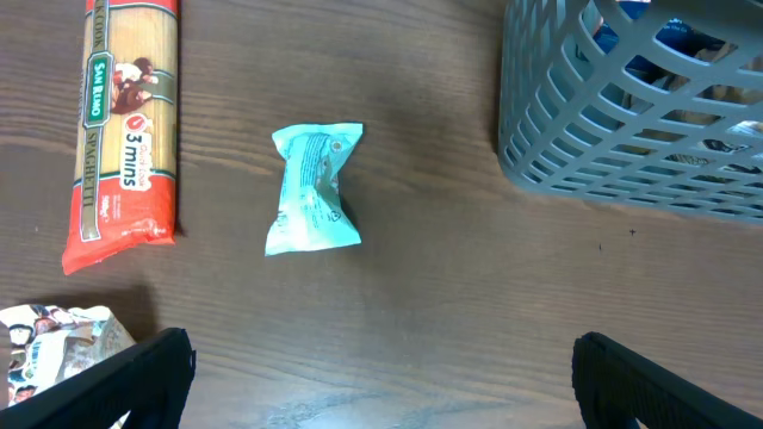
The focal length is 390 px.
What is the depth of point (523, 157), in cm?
31.3
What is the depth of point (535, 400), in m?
0.329
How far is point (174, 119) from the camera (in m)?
0.369
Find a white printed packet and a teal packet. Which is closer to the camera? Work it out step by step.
White printed packet: pixel (64, 340), depth: about 28.9 cm
Teal packet: pixel (311, 227), depth: about 31.9 cm
Compare the depths: 28.9 < 31.9
Answer: white printed packet
